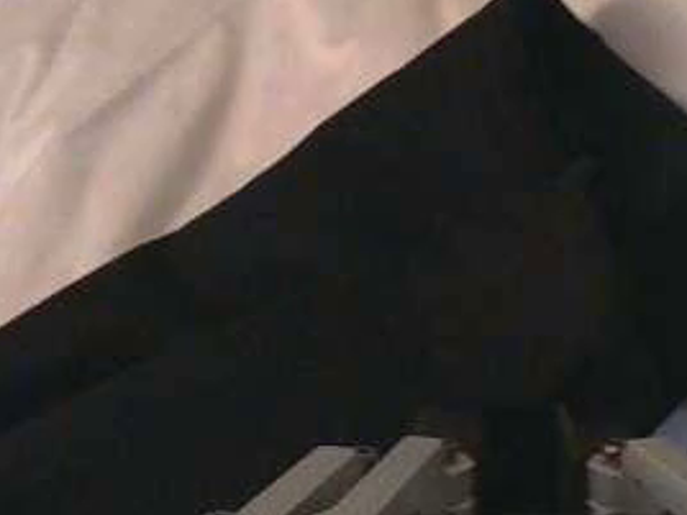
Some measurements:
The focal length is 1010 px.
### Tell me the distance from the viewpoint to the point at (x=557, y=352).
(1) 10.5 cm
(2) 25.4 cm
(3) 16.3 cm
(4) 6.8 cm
2

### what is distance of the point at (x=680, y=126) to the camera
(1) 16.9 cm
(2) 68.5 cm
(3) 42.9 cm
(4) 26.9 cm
4

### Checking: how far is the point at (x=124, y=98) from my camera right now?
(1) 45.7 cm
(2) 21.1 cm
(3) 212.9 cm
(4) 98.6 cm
1

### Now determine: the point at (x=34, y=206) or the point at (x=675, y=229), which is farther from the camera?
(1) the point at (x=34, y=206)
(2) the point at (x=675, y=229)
1

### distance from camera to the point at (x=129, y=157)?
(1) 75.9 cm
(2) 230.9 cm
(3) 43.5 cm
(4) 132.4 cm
3

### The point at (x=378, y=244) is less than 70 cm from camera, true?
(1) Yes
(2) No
1

